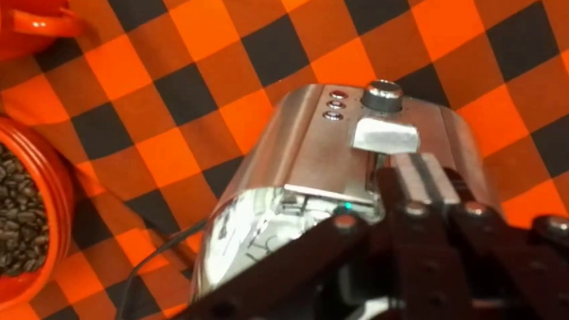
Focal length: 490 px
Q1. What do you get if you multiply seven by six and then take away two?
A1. Forty

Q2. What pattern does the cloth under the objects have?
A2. The cloth has a checked pattern of orange and black squares.

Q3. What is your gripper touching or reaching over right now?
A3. A shiny silver appliance

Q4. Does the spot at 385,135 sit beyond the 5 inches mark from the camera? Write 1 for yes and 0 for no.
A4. 1

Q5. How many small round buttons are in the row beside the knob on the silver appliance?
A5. Three

